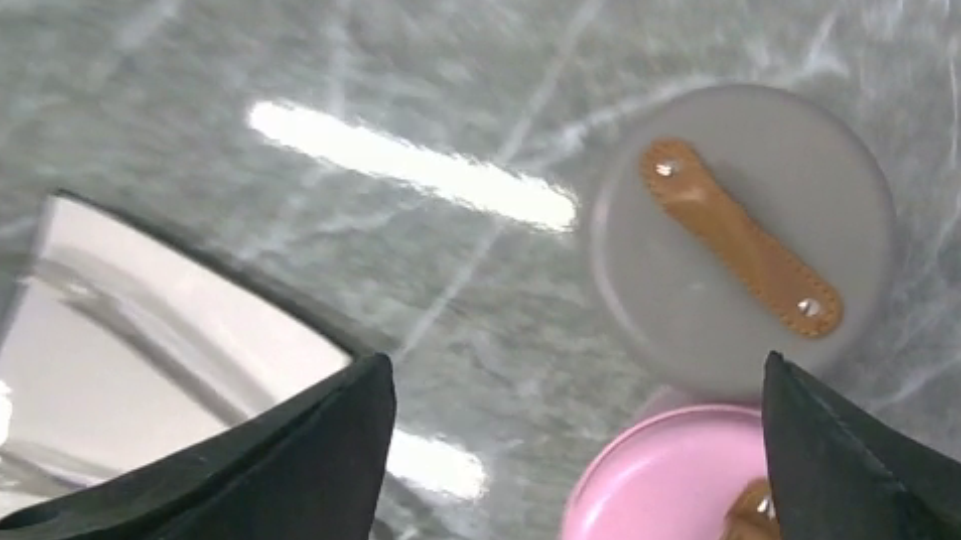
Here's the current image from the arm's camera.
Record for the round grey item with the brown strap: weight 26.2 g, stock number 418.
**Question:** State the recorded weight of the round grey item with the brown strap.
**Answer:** Its recorded weight is 26.2 g.

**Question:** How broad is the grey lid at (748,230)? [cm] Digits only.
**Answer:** 10.0

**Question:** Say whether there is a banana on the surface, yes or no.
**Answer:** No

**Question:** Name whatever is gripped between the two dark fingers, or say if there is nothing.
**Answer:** Nothing

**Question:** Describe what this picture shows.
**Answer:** Two dark gripper fingers are above a grey-green marbled surface with a round grey lid that has a brown strap handle, part of a round pink object, and a pale, shiny item on the left.

